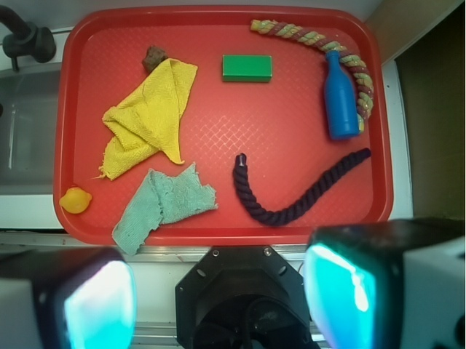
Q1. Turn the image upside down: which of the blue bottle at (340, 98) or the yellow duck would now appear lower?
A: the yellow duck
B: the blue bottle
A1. B

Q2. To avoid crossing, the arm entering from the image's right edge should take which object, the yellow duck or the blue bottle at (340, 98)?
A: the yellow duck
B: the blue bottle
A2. B

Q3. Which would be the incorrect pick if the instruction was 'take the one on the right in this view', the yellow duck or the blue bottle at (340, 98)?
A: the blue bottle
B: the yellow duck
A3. B

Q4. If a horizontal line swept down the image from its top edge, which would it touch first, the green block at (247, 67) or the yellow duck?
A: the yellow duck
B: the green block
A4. B

